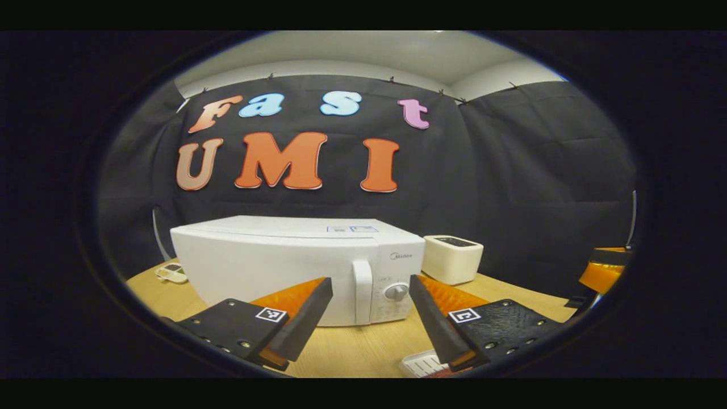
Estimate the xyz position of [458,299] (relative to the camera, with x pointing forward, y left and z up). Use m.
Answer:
(0.092, -0.061, -0.068)

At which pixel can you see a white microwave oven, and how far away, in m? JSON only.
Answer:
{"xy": [284, 267], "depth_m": 0.214}

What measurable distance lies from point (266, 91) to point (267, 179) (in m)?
0.586

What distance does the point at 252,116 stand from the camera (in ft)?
2.134

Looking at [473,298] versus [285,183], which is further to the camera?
[285,183]

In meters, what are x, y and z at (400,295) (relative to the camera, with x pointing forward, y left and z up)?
(0.242, -0.055, -0.150)

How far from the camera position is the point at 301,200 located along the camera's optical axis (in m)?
0.768

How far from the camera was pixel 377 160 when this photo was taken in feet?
2.538

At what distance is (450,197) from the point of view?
2.704ft

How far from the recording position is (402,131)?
0.796m

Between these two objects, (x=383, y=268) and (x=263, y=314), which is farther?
(x=383, y=268)

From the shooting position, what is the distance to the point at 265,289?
0.210m

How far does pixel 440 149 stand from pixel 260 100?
0.995 meters

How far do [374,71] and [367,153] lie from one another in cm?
79.1

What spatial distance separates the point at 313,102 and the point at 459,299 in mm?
984

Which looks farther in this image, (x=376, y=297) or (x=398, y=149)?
(x=398, y=149)

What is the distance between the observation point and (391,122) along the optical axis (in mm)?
795

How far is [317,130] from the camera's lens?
73.9 centimetres
